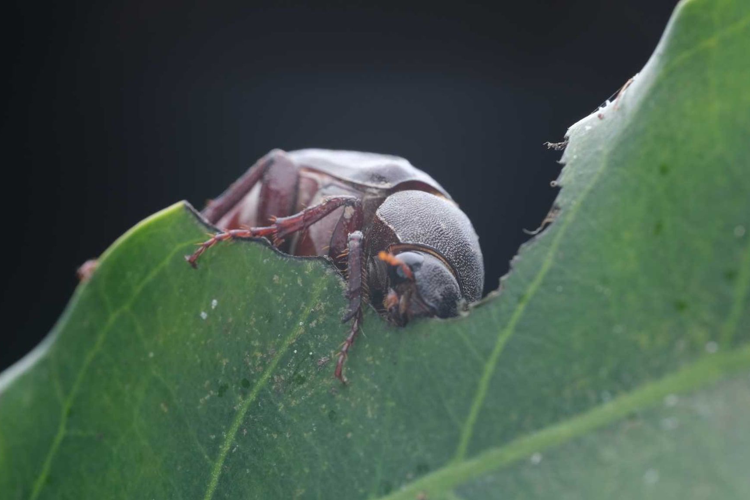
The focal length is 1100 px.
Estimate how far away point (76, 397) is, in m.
0.034
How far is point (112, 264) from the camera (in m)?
0.035
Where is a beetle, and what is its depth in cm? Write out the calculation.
Pixel: (358, 231)
Edge pixels: (233, 184), (483, 279)
Apparent size = √((483 - 233)² + (279 - 184)²) = 267 px
Physical size ≈ 1.1 cm
Distance = focal length · physical size / apparent size = 1100 · 1.1 / 267 = 4.5 cm
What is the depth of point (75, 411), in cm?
3.4
